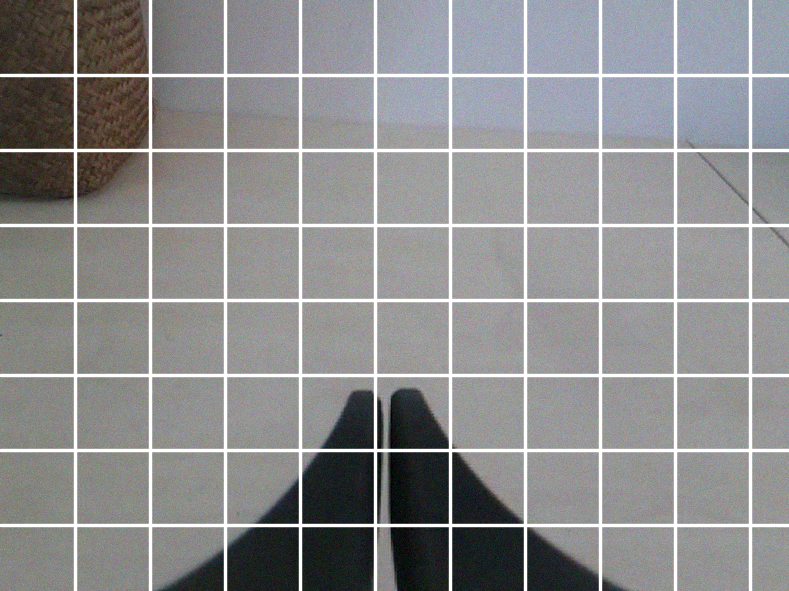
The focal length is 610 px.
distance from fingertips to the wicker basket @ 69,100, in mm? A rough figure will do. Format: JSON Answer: {"estimate_mm": 435}
